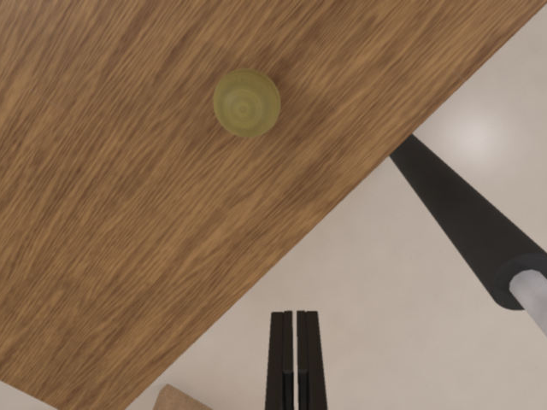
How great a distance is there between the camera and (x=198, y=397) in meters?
1.749

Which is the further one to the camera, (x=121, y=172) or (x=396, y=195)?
(x=396, y=195)

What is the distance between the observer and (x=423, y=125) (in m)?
1.181

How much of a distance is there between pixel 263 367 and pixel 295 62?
1.522 meters

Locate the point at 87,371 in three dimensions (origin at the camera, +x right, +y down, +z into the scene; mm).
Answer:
(-280, 251, 596)

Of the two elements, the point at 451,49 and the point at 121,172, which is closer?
the point at 451,49

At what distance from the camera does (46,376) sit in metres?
0.605

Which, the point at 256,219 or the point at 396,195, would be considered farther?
the point at 396,195

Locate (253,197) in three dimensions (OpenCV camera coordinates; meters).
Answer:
(-0.024, -0.009, 0.460)

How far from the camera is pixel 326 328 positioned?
154.3cm

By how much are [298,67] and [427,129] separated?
3.030 feet

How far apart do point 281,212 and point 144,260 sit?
0.194 meters

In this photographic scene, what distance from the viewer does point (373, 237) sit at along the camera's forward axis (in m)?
1.356

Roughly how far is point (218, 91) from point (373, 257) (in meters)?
1.156

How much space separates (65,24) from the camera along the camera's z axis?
1.299ft

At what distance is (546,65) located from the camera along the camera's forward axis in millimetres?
1080

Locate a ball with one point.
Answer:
(246, 102)

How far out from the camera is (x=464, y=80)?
0.388 meters
